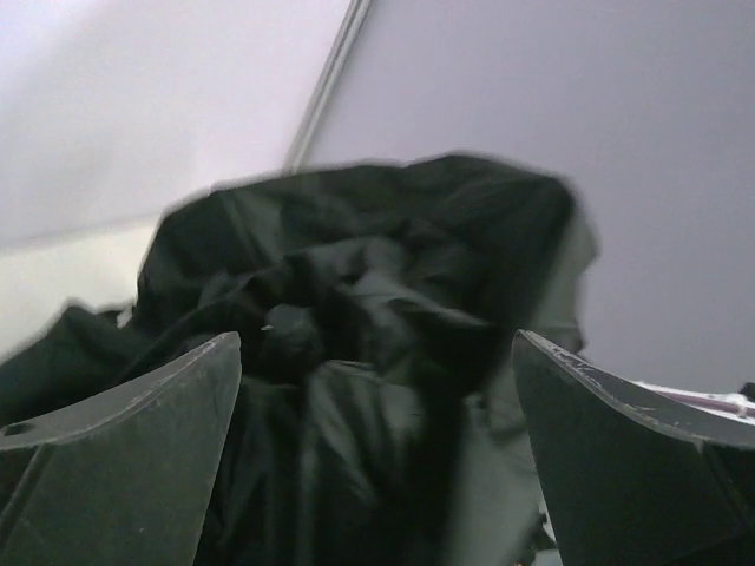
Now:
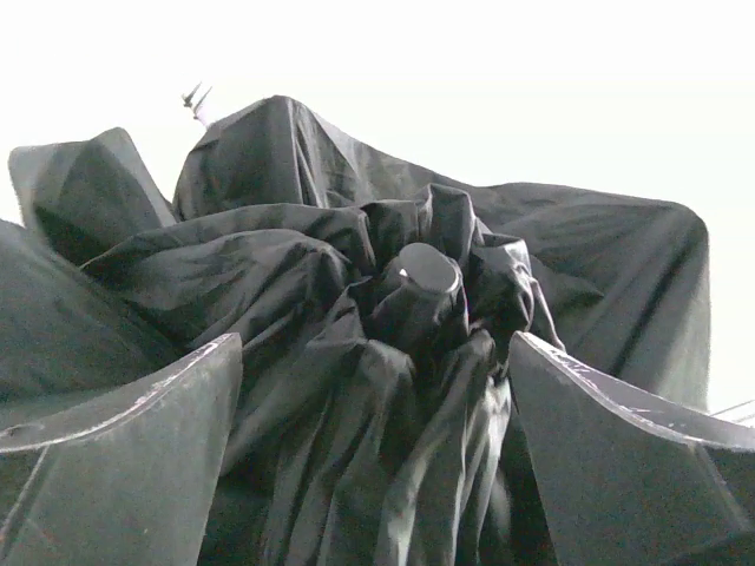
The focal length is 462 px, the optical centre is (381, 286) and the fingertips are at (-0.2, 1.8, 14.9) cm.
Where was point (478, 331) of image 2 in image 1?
[327, 356]
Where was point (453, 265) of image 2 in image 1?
[305, 313]
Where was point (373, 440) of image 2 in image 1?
[263, 445]
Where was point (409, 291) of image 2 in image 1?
[275, 338]
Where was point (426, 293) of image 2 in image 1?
[287, 337]
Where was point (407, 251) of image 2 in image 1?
[273, 312]
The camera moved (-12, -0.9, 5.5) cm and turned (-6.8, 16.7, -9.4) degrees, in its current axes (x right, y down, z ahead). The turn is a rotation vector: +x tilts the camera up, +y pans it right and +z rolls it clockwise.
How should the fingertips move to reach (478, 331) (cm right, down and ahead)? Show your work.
In image 1: (327, 356)
Lens distortion: small
Without the rotation = (327, 356) rotated by (6.8, -16.7, 9.4) degrees = (176, 282)
Parallax in x = 176 - 478 = -302 px
Pixels from centre = 176 - 381 = -205 px
Depth = (focal length × move right - pixels from centre × move ahead) / parallax = (462 × (-12) - (-205) × 5.5) / (-302) = (-5544 - (-1127.5)) / (-302) = -4416.5 / (-302) = 14.6 cm
Right of the camera = (x - centre x) × depth / focal length = (478 - 381) × 14.6 / 462 = 3.1 cm
Down from the camera = (y - centre y) × depth / focal length = (331 - 286) × 14.6 / 462 = 1.4 cm
Offset = (right, down, depth) - fingertips = (3.1, 1.4, 14.6) - (-0.2, 1.8, 14.9) = (3.3, -0.4, -0.3) cm
Would closing now pinch that exact spot? maybe
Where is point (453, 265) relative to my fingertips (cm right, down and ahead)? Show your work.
In image 1: (305, 313)
Lens distortion: small
Without the rotation = (305, 313) rotated by (6.8, -16.7, 9.4) degrees = (156, 232)
Parallax in x = 156 - 453 = -297 px
Pixels from centre = 156 - 381 = -225 px
Depth = (focal length × move right - pixels from centre × move ahead) / parallax = (462 × (-12) - (-225) × 5.5) / (-297) = (-5544 - (-1237.5)) / (-297) = -4306.5 / (-297) = 14.5 cm
Right of the camera = (x - centre x) × depth / focal length = (453 - 381) × 14.5 / 462 = 2.3 cm
Down from the camera = (y - centre y) × depth / focal length = (265 - 286) × 14.5 / 462 = -0.7 cm
Offset = (right, down, depth) - fingertips = (2.3, -0.7, 14.5) - (-0.2, 1.8, 14.9) = (2.5, -2.5, -0.4) cm
Would closing now pinch that exact spot? no
